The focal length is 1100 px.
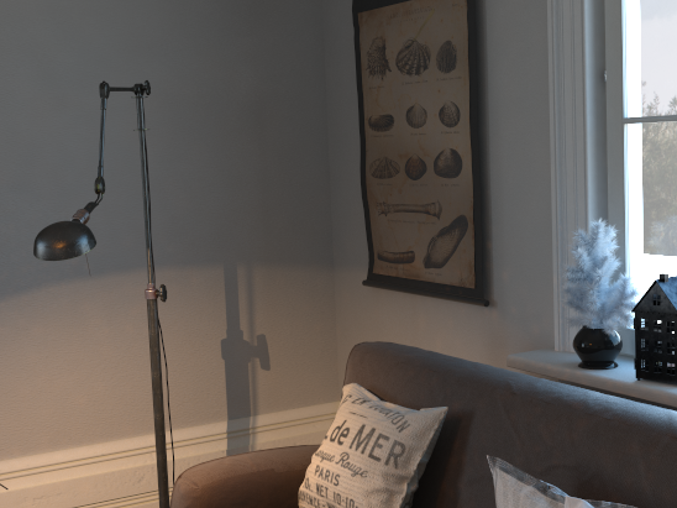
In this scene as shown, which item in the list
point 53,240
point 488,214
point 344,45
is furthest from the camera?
point 344,45

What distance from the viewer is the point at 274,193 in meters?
4.40

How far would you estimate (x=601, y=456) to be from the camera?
2.31m

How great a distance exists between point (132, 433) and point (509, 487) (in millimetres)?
2226

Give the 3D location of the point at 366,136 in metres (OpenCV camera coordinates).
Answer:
(0.11, -0.45, 4.16)

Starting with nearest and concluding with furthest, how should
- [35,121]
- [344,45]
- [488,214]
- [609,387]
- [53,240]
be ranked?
[53,240]
[609,387]
[488,214]
[35,121]
[344,45]

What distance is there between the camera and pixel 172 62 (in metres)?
4.16

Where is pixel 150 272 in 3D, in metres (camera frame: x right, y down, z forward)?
(-0.57, 0.06, 3.34)

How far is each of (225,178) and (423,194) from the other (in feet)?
2.82

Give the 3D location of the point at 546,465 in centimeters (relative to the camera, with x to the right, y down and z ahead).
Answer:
(47, 48, 245)

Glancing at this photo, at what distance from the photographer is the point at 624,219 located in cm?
311

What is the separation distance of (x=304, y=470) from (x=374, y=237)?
1296 millimetres

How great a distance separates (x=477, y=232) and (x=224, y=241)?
115cm

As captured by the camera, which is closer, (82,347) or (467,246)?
(467,246)

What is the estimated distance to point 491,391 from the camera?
2695 millimetres

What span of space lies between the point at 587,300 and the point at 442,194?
0.84m

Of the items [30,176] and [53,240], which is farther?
[30,176]

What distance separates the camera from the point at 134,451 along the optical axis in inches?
164

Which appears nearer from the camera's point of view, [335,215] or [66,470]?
[66,470]

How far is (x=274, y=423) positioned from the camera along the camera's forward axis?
4.44 meters

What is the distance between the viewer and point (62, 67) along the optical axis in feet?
13.0

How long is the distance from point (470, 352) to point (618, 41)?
3.98ft

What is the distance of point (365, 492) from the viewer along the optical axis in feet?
8.99
